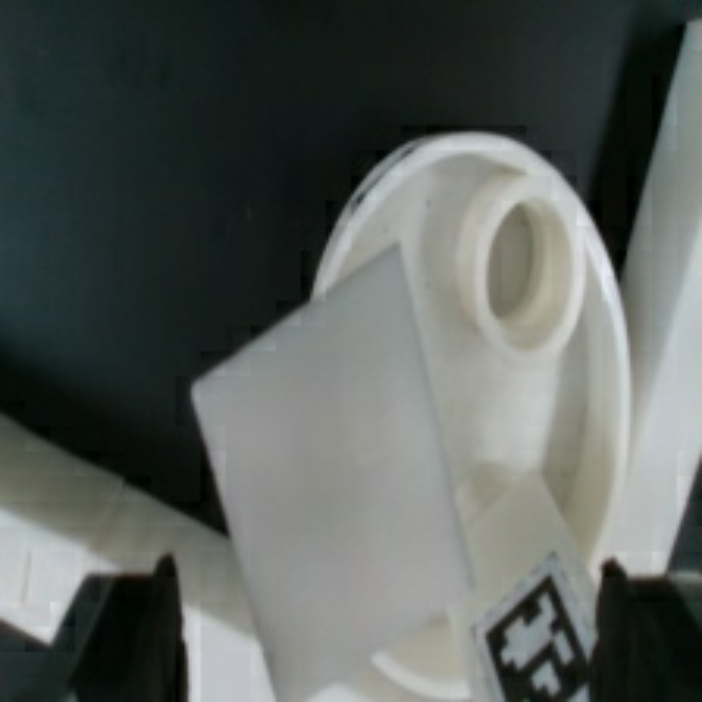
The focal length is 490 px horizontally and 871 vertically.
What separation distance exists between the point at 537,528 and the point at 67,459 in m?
0.154

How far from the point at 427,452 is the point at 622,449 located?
0.335ft

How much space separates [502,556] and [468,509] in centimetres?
2.7

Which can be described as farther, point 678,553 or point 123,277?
point 678,553

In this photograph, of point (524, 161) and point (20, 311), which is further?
point (20, 311)

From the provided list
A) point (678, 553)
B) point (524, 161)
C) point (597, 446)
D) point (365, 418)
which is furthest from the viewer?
point (678, 553)

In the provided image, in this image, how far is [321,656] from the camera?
83 mm

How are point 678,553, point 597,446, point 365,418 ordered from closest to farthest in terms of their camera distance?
point 365,418, point 597,446, point 678,553

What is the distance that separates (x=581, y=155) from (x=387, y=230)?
69 millimetres

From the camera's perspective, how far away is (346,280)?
77 mm

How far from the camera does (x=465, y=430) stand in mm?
173

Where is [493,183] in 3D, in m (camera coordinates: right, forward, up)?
(0.042, 0.150, 0.028)

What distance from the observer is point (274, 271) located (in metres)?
0.170

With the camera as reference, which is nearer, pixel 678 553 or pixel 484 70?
pixel 484 70

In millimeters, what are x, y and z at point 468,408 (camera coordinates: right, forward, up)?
(39, 172, -13)

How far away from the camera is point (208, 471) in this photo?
178 millimetres

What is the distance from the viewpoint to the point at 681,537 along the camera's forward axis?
0.626 feet

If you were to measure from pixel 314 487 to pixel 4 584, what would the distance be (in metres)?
0.123

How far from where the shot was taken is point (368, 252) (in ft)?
0.532

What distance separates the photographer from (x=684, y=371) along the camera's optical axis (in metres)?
0.150

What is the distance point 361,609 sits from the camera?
8.3 cm

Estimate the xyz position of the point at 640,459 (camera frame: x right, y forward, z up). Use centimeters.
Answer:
(8.8, 15.4, -2.0)

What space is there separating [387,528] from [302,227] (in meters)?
0.099
